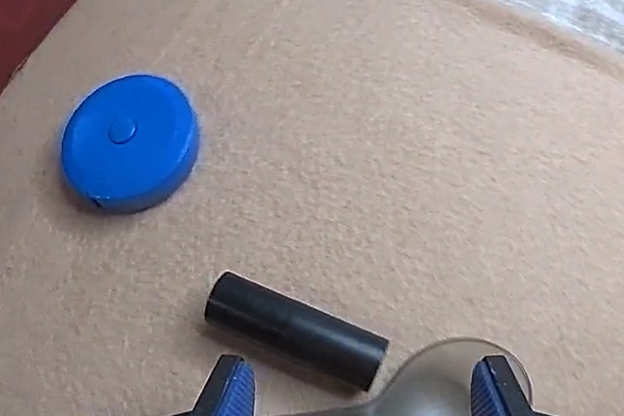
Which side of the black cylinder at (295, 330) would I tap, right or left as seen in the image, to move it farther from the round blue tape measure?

left

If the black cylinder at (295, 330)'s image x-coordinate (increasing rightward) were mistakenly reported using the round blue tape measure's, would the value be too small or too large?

too small

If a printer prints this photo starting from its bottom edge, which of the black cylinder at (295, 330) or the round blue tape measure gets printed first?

the black cylinder

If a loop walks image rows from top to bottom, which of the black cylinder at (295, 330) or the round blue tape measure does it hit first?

the round blue tape measure

